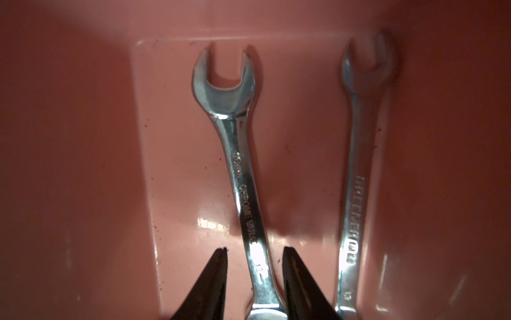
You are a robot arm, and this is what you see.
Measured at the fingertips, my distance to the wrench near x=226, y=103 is 0.08 meters.
